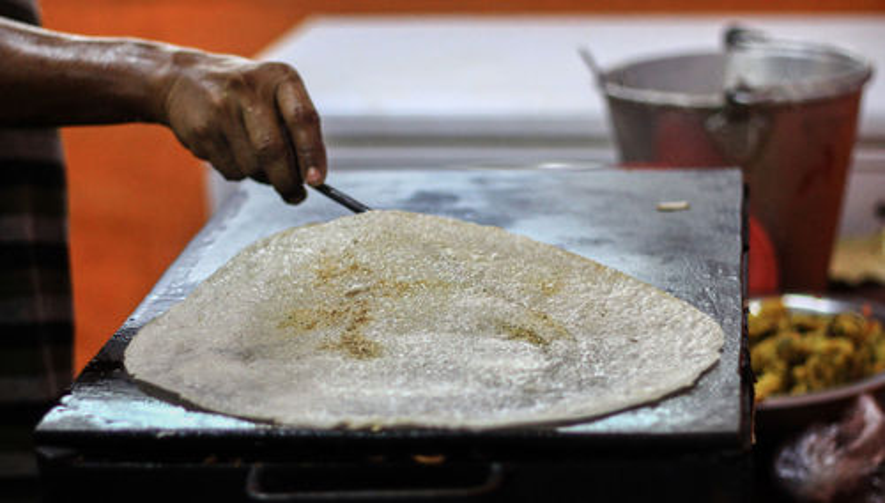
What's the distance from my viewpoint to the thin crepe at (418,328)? 1.056 meters
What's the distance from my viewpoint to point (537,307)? 1.082 meters
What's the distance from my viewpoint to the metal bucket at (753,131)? 1.701 meters
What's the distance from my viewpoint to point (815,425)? 1.442 meters
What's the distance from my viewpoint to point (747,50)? 1.888 meters
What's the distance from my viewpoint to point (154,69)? 1.211 meters
